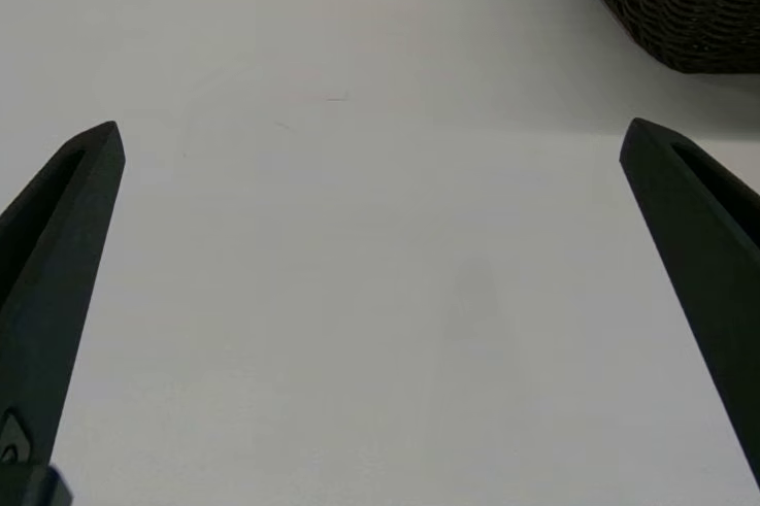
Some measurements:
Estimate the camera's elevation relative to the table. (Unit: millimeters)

193

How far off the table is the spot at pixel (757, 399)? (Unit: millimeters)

117

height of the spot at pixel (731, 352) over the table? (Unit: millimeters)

117

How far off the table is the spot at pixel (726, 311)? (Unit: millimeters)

120

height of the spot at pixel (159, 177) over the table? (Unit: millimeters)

0

